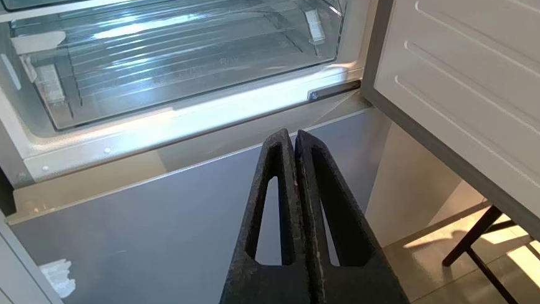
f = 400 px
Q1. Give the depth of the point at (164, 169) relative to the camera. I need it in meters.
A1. Roughly 0.550 m.

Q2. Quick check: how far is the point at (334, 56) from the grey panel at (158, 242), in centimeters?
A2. It's about 41.1 cm.

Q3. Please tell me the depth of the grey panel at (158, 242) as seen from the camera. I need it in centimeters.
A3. The depth is 62.3 cm.

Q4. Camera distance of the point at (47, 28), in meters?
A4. About 0.440 m from the camera.

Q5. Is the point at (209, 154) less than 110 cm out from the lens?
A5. yes

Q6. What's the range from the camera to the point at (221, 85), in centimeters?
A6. It's 59.2 cm away.

